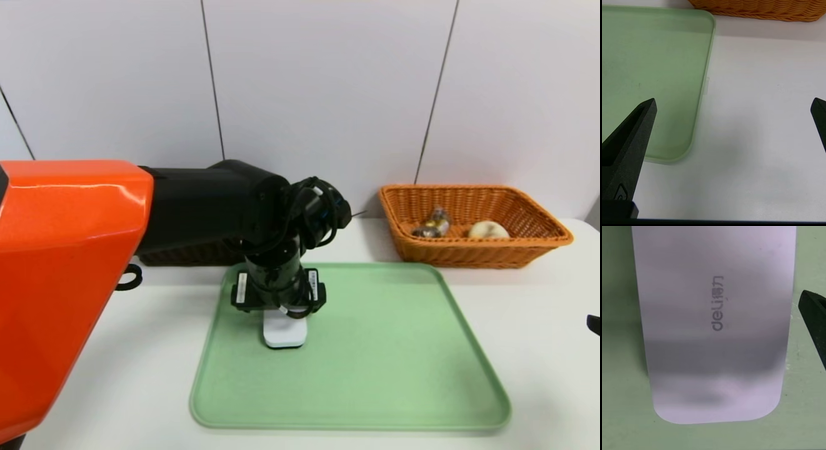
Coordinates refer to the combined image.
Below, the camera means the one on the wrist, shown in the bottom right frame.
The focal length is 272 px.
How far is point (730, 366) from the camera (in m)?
0.116
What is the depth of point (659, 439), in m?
0.166
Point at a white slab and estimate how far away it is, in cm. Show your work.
Pixel: (710, 280)
Edges: (638, 289), (792, 289)
Size in pixels = 792 - 638 = 154 px
Physical size ≈ 5.9 cm
Depth = focal length × physical size / size in pixels = 272 × 5.9 / 154 = 10.4 cm
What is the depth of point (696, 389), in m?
0.122
